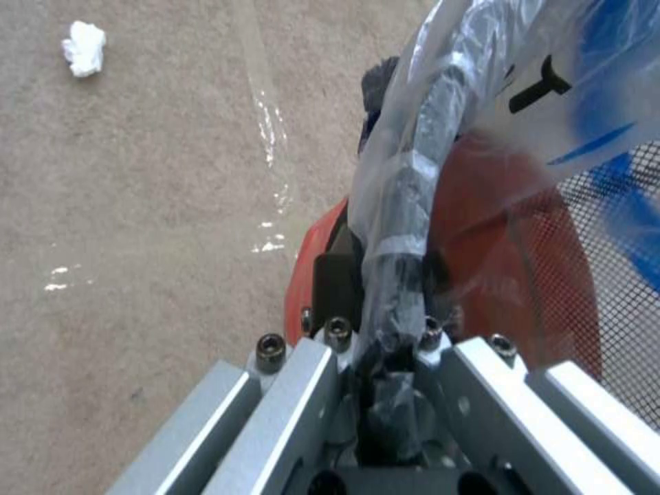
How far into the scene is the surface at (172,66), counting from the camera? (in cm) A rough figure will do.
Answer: 52
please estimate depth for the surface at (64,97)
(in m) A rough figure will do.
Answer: 0.44
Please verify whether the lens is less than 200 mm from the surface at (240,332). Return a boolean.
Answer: false
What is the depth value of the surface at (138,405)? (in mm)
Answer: 368
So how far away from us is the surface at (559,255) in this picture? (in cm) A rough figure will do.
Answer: 20
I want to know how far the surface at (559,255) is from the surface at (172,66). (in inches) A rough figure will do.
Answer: 21
